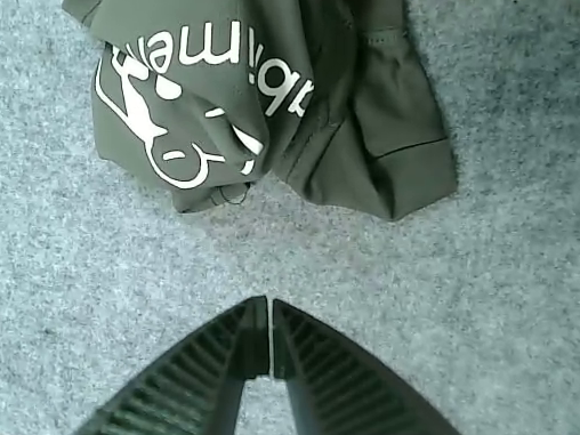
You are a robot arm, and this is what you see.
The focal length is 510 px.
Q: Depth-wise, the spot at 215,188 or the olive shirt near 264,86: which comes first?
A: the olive shirt near 264,86
